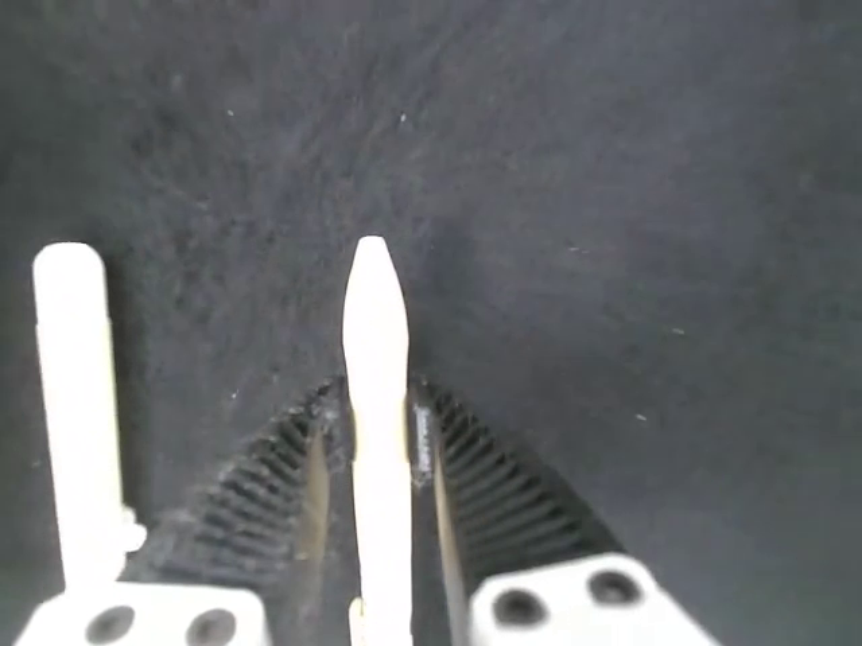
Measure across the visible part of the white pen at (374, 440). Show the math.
Actual size ≈ 1.1 cm
Opposite edges: (355, 441), (407, 440)
Size in the image = sqrt((407 - 355)^2 + (441 - 440)^2) = 52 px
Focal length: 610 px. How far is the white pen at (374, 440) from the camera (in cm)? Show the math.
Distance from the camera = focal length * actual size / size in the image = 610 * 1.1 / 52 = 12.9 cm
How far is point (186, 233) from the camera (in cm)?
12.3
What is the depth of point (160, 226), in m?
0.122
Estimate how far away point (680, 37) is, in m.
0.116
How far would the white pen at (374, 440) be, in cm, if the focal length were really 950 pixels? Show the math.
Distance from the camera = focal length * actual size / size in the image = 950 * 1.1 / 52 = 20.1 cm
